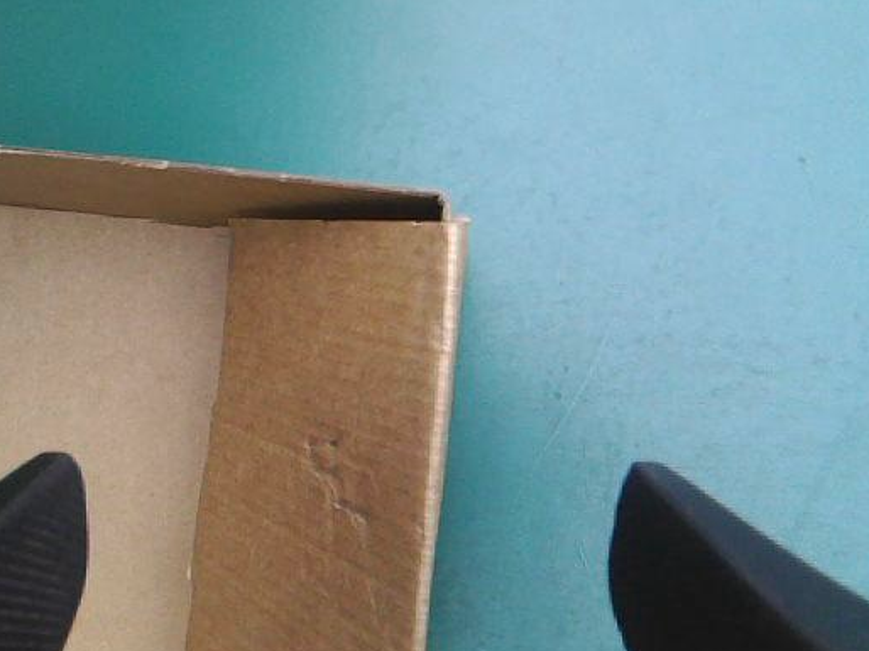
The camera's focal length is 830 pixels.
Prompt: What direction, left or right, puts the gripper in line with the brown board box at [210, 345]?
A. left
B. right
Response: A

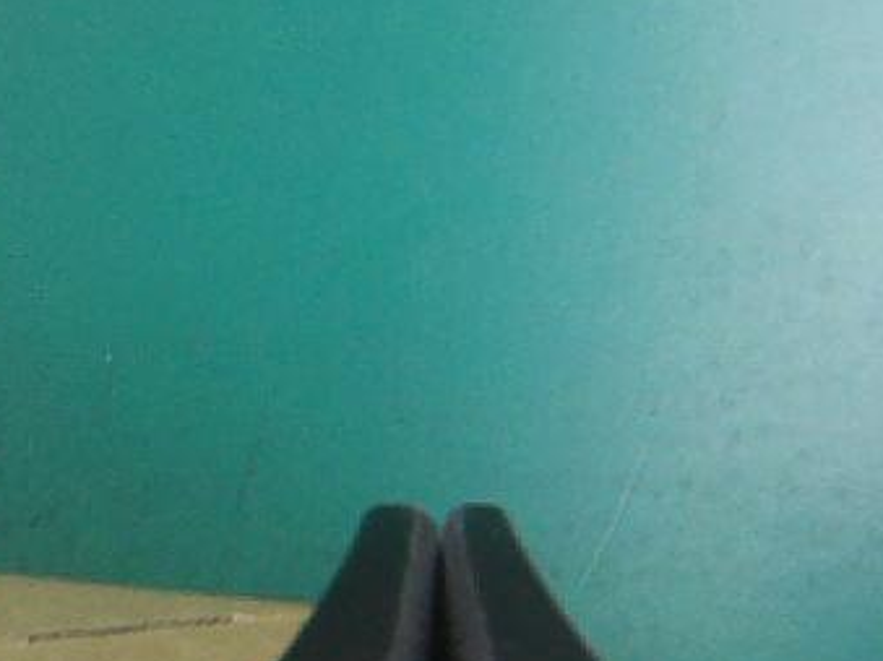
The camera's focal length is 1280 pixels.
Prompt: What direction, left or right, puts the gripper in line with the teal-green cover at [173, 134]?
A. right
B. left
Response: B

